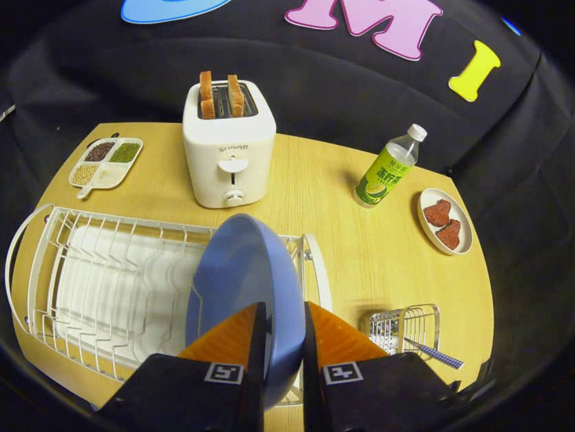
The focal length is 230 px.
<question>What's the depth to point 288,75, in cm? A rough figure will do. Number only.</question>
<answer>42</answer>
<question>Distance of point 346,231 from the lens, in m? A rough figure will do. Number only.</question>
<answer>0.40</answer>
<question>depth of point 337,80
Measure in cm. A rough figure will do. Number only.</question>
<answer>44</answer>
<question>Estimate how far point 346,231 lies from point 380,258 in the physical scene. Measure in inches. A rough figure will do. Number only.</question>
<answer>3</answer>
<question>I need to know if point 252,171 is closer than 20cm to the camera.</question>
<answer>No.</answer>
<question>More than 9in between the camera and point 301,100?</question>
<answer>Yes.</answer>
